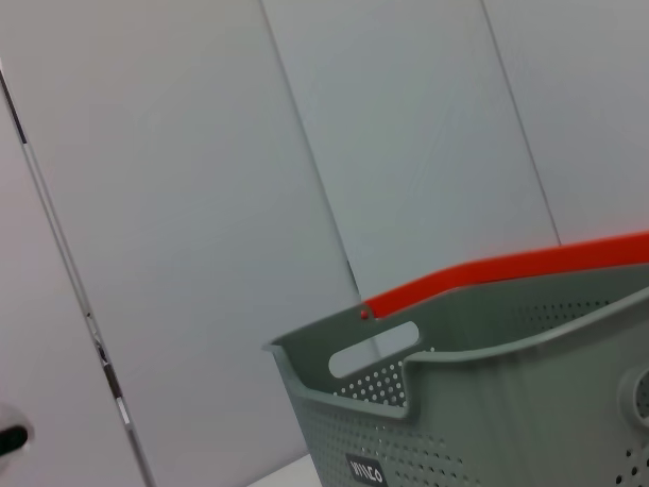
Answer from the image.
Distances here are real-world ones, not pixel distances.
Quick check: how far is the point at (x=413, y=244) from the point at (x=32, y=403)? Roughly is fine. About 508 mm apart.
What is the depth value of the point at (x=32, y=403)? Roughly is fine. I'd estimate 798 mm.
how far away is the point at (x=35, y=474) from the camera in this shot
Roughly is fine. Its depth is about 792 mm.
